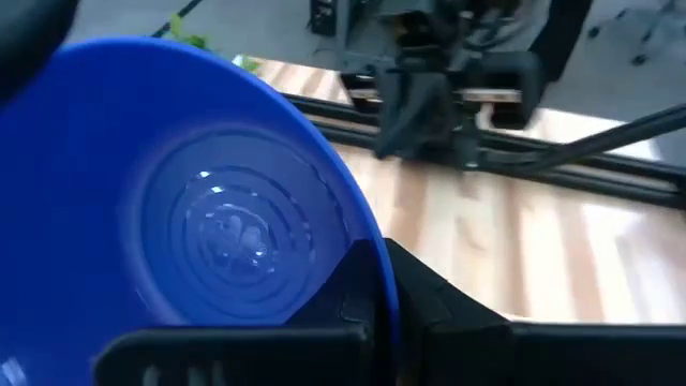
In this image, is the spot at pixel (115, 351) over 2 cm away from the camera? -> Yes.
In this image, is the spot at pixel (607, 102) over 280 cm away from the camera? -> No.
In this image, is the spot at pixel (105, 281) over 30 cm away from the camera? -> No.
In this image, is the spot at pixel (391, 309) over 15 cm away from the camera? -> No.
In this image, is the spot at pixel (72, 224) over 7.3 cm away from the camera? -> Yes.
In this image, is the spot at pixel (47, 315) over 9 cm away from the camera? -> Yes.
